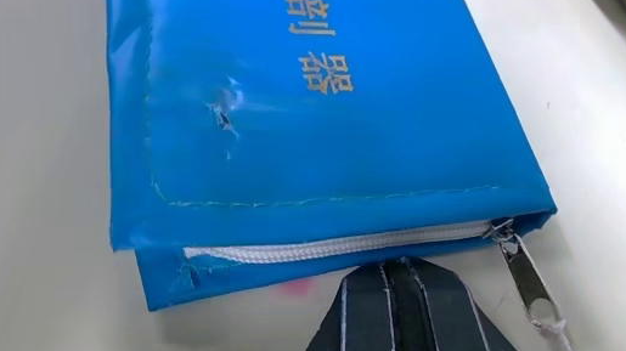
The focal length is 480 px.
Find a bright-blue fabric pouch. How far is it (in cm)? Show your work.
Location: (306, 101)
Edges: (111, 132), (520, 125)
Apparent span = √((520 - 111)² + (132 - 125)²) = 409 px
Real span ≈ 8.4 cm
Depth = focal length × real span / apparent span = 480 × 8.4 / 409 = 9.9 cm
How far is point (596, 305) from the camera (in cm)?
10.3
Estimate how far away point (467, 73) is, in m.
0.110
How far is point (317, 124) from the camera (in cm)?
9.5
